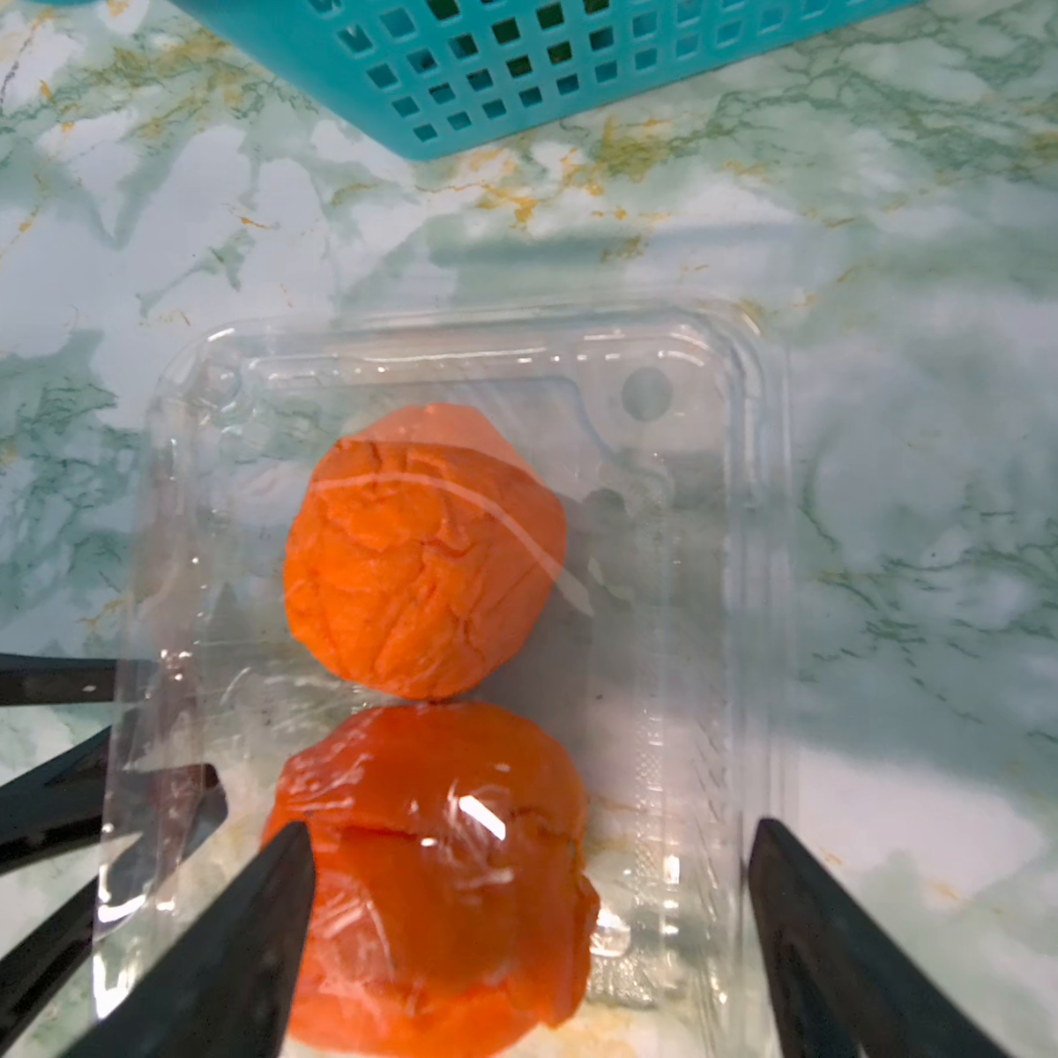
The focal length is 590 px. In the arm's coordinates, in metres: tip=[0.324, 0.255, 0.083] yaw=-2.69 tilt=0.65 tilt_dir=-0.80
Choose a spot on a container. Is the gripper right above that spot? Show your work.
Container: pixel (637, 398)
Going straight down, the gripper lands at: (554, 789)
Gap right in the picture ~ 0.020 m
Gap up in the picture ~ 0.094 m
Picture right, in the arm's axes = (cos(yaw), sin(yaw)) = (cos(-2.69), sin(-2.69)) = (-0.900, -0.436)
Picture up, in the arm's axes = (-sin(yaw), cos(yaw)) = (0.436, -0.900)
Move = gap right * picture right + gap up * picture up = 0.020 * (-0.900, -0.436) + 0.094 * (0.436, -0.900) = (0.023, -0.093) m
New position = tip + move = (0.324, 0.255) + (0.023, -0.093) = (0.347, 0.162) m
Distance to move = sqrt(0.023**2 + (-0.093)**2) = 0.096 m
Lined up (within 0.02 m)? 0.096 >= 0.02, so no
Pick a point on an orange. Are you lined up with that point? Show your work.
Orange: pixel (426, 538)
Going straight down, the gripper lands at: (554, 789)
Gap right in the picture ~ -0.024 m
Gap up in the picture ~ 0.051 m
Picture right, in the arm's axes = (cos(yaw), sin(yaw)) = (cos(-2.69), sin(-2.69)) = (-0.900, -0.436)
Picture up, in the arm's axes = (-sin(yaw), cos(yaw)) = (0.436, -0.900)
Move = gap right * picture right + gap up * picture up = -0.024 * (-0.900, -0.436) + 0.051 * (0.436, -0.900) = (0.044, -0.035) m
New position = tip + move = (0.324, 0.255) + (0.044, -0.035) = (0.368, 0.220) m
Distance to move = sqrt(0.044**2 + (-0.035)**2) = 0.056 m
Lined up (within 0.02 m)? 0.056 >= 0.02, so no
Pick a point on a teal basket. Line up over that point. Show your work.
Teal basket: pixel (443, 75)
Going straight down, the gripper lands at: (554, 789)
Gap right in the picture ~ -0.027 m
Gap up in the picture ~ 0.164 m
Picture right, in the arm's axes = (cos(yaw), sin(yaw)) = (cos(-2.69), sin(-2.69)) = (-0.900, -0.436)
Picture up, in the arm's axes = (-sin(yaw), cos(yaw)) = (0.436, -0.900)
Move = gap right * picture right + gap up * picture up = -0.027 * (-0.900, -0.436) + 0.164 * (0.436, -0.900) = (0.096, -0.136) m
New position = tip + move = (0.324, 0.255) + (0.096, -0.136) = (0.420, 0.119) m
Distance to move = sqrt(0.096**2 + (-0.136)**2) = 0.166 m
Lined up to begin with (within 0.02 m)? 0.166 >= 0.02, so no
